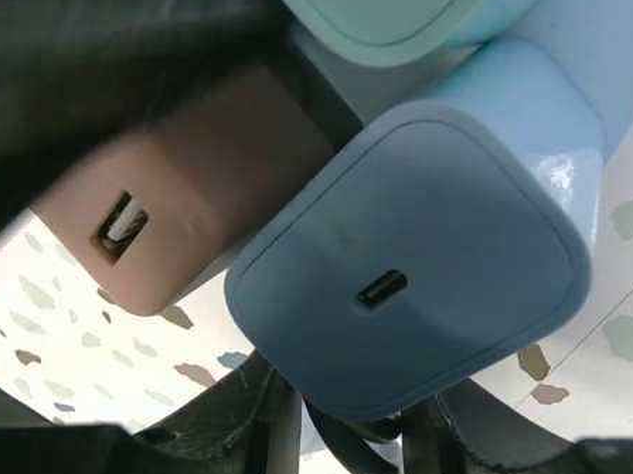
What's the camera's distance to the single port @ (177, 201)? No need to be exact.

~7 cm

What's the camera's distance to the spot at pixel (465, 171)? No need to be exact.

~5 cm

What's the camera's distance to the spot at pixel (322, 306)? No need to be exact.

~7 cm

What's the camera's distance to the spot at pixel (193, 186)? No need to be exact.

~7 cm

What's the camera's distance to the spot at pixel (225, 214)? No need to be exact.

~7 cm

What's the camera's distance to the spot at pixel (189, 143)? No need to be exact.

~7 cm

